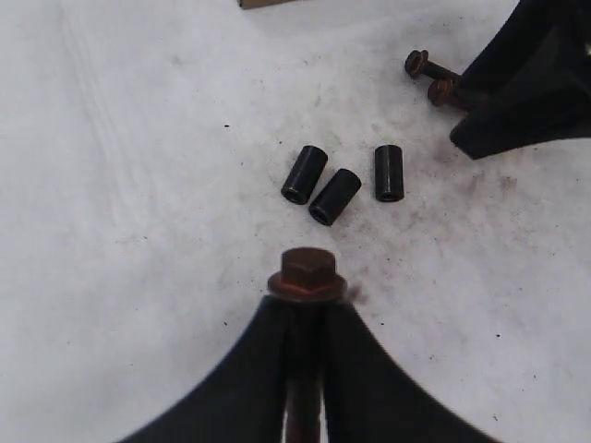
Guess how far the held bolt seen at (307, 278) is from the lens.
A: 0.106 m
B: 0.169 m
A

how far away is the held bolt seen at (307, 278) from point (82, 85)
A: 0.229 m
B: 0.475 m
A

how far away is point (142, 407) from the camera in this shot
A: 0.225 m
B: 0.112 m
A

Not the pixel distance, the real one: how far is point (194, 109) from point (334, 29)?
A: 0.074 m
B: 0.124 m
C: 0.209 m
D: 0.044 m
B

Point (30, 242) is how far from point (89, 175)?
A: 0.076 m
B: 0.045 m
B

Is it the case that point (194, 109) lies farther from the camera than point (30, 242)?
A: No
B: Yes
B

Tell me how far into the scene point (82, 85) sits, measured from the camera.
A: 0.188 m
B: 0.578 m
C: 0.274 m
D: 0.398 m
C

